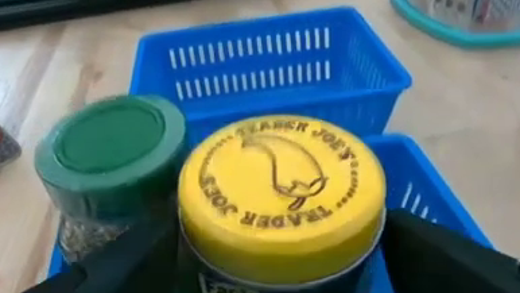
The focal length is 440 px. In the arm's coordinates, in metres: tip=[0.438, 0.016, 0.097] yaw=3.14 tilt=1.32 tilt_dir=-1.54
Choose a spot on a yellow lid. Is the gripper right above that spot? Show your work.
Yellow lid: pixel (282, 195)
Going straight down, the gripper lands at: (280, 228)
Error right in the picture ~ 0.002 m
Error up in the picture ~ -0.004 m
Picture right, in the arm's axes = (cos(yaw), sin(yaw)) = (cos(3.14), sin(3.14)) = (-1.000, 0.002)
Picture up, in the arm's axes = (-sin(yaw), cos(yaw)) = (-0.002, -1.000)
Move = error right * picture right + error up * picture up = 0.002 * (-1.000, 0.002) + (-0.004) * (-0.002, -1.000) = (-0.002, 0.004) m
Goal = tip + move = (0.438, 0.016) + (-0.002, 0.004) = (0.436, 0.020) m
Length of the move = sqrt((-0.002)**2 + 0.004**2) = 0.004 m
Lined up (within 0.02 m)? 0.004 < 0.02, so yes
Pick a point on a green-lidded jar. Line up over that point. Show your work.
Green-lidded jar: pixel (111, 149)
Going straight down, the gripper lands at: (280, 228)
Error right in the picture ~ -0.044 m
Error up in the picture ~ 0.023 m
Picture right, in the arm's axes = (cos(yaw), sin(yaw)) = (cos(3.14), sin(3.14)) = (-1.000, 0.002)
Picture up, in the arm's axes = (-sin(yaw), cos(yaw)) = (-0.002, -1.000)
Move = error right * picture right + error up * picture up = -0.044 * (-1.000, 0.002) + 0.023 * (-0.002, -1.000) = (0.044, -0.023) m
Goal = tip + move = (0.438, 0.016) + (0.044, -0.023) = (0.482, -0.007) m
Length of the move = sqrt(0.044**2 + (-0.023)**2) = 0.050 m
Lined up to begin with (within 0.02 m)? 0.050 >= 0.02, so no
